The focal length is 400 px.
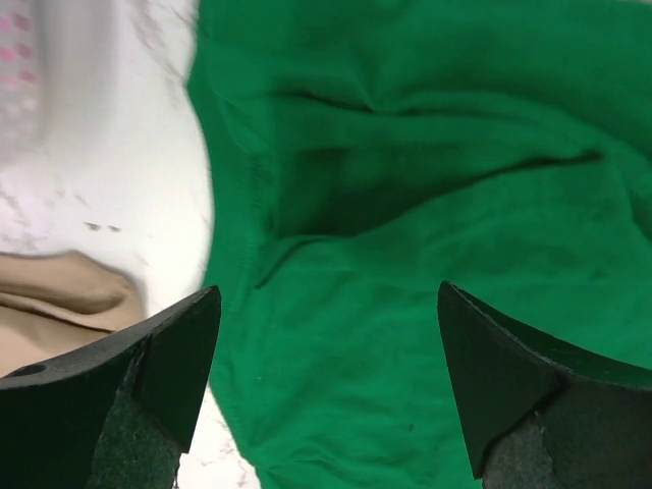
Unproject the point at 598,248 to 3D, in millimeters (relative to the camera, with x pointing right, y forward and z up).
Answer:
(118, 175, -1)

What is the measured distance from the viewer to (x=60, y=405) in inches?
2.45

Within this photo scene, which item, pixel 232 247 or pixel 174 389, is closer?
pixel 174 389

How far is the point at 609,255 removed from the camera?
0.176 m

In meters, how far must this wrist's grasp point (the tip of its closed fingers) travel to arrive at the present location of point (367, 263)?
0.050

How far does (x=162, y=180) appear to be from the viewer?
0.203 meters

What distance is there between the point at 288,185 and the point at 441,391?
142 mm

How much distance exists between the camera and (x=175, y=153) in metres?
0.195

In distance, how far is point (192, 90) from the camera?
18.0 centimetres

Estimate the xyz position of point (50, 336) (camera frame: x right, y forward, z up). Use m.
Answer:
(-0.159, 0.223, -0.051)

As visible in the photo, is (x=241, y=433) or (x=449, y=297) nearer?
(x=449, y=297)

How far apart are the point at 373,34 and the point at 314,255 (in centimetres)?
10.0

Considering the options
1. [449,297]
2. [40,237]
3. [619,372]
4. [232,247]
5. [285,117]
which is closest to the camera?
[619,372]

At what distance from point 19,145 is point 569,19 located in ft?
0.782

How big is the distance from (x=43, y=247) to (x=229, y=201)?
12.8cm

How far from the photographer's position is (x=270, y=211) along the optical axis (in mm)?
194

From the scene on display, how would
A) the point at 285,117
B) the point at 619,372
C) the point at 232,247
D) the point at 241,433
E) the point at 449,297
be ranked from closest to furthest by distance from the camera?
the point at 619,372 → the point at 449,297 → the point at 285,117 → the point at 232,247 → the point at 241,433

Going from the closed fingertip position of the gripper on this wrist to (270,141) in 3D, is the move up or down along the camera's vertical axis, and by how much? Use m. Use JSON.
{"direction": "up", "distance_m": 0.061}

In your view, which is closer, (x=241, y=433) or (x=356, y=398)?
(x=356, y=398)

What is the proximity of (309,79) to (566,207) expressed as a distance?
0.121 metres

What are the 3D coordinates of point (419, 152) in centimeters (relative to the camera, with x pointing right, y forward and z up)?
(3.8, 17.2, 4.0)

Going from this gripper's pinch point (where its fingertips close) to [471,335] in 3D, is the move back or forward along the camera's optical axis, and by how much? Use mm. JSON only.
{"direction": "back", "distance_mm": 35}

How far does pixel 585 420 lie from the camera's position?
63 mm

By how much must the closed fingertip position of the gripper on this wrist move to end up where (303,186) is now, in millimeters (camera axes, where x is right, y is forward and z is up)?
(-12, 38, 46)

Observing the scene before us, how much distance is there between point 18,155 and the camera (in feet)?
0.628

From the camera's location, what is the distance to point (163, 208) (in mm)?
209

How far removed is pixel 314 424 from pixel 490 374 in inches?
6.83
